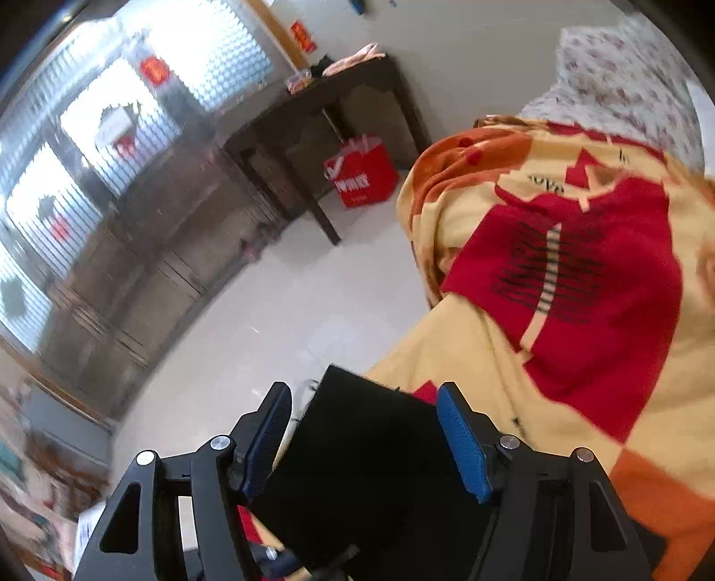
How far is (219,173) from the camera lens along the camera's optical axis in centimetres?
157.2

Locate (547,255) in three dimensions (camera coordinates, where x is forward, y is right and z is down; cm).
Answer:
(19.5, 16.2, -5.3)

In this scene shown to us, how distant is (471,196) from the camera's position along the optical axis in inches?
12.87

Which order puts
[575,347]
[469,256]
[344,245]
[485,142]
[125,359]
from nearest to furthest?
1. [575,347]
2. [469,256]
3. [485,142]
4. [344,245]
5. [125,359]

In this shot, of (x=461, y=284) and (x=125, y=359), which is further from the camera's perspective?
(x=125, y=359)

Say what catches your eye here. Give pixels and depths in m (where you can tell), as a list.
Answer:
- white tiled floor (277,313): 1.337 m
- dark wooden table (322,103): 0.982 m
- red shopping bag (362,177): 1.355 m
- pants (358,474)
- metal gate (112,188)

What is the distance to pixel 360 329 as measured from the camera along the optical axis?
102.7 cm

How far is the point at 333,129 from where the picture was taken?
1783 mm

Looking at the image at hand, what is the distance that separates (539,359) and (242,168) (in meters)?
1.890

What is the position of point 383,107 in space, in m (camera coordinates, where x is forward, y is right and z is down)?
(1.298, 0.145, -1.252)

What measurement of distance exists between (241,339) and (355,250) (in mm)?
748

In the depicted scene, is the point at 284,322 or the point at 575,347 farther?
the point at 284,322

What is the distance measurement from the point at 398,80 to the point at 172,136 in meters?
1.463

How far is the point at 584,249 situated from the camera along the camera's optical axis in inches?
6.49

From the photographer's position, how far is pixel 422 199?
1.256ft

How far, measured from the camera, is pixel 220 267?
1.921m

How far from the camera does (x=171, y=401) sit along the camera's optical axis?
1.418 m

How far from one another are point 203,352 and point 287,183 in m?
1.315
